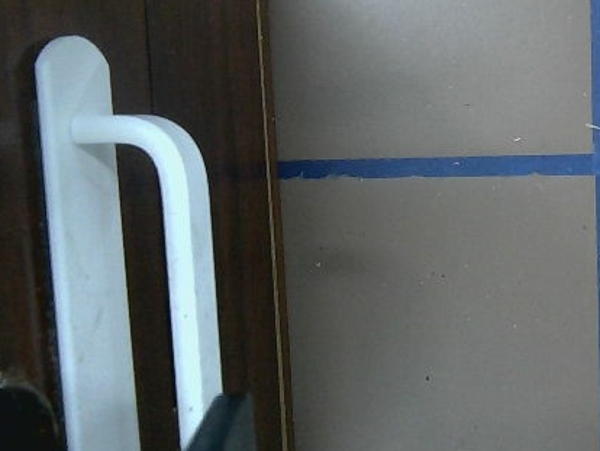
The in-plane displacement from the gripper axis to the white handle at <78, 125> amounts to 9.5 centimeters to the left and 6.5 centimeters up.
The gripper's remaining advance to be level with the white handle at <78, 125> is 1.7 centimeters.
